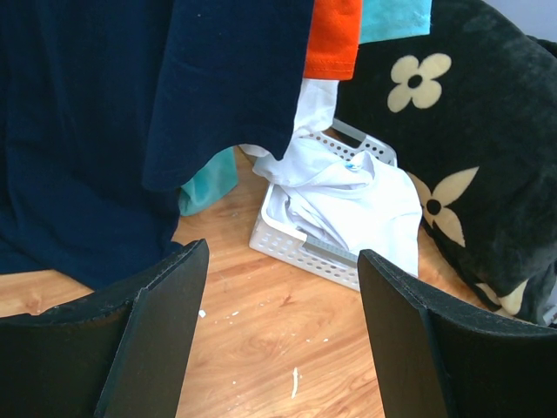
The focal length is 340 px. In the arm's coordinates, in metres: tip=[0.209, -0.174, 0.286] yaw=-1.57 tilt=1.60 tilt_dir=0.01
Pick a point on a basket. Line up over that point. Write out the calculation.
Basket: at (277, 239)
Where the gripper would land: (179, 396)
Offset right in the image: about 0.076 m
Offset up in the image: about 0.182 m
Image right, in the arm's axes = (cos(yaw), sin(yaw)) = (cos(-1.57), sin(-1.57)) = (0.001, -1.000)
Image up, in the arm's axes = (-sin(yaw), cos(yaw)) = (1.000, 0.001)
Move = offset right * image right + offset up * image up = 0.076 * (0.001, -1.000) + 0.182 * (1.000, 0.001) = (0.182, -0.076) m
Goal = tip + move = (0.209, -0.174) + (0.182, -0.076) = (0.391, -0.250) m
Length of the move = sqrt(0.182^2 + (-0.076)^2) = 0.197 m
Lined up already (within 0.02 m)? 0.197 >= 0.02, so no
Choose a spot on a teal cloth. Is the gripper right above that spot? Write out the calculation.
Teal cloth: at (215, 178)
Where the gripper would land: (179, 396)
Offset right in the image: about -0.016 m (as if seen from straight overhead; perspective puts the point's pixel right of the landing spot)
Offset up in the image: about 0.293 m
Image right, in the arm's axes = (cos(yaw), sin(yaw)) = (cos(-1.57), sin(-1.57)) = (0.001, -1.000)
Image up, in the arm's axes = (-sin(yaw), cos(yaw)) = (1.000, 0.001)
Move = offset right * image right + offset up * image up = -0.016 * (0.001, -1.000) + 0.293 * (1.000, 0.001) = (0.293, 0.016) m
Goal = tip + move = (0.209, -0.174) + (0.293, 0.016) = (0.502, -0.158) m
Length of the move = sqrt(0.293^2 + 0.016^2) = 0.293 m
Lined up (within 0.02 m)? 0.293 >= 0.02, so no
